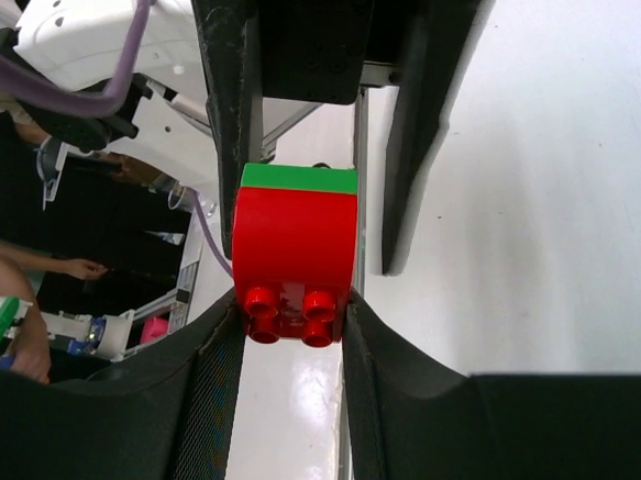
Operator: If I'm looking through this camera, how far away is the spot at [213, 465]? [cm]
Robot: That's 9.2 centimetres.
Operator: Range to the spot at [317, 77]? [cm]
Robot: Looks like 16.8 centimetres.
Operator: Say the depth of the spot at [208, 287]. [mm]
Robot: 928 millimetres from the camera.
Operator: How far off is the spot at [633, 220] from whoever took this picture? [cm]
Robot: The camera is 35.8 centimetres from the spot at [633, 220].
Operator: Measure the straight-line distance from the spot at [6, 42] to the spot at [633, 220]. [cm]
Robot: Close to 50.7 centimetres.
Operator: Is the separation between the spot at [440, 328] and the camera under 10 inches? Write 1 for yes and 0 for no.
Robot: 0
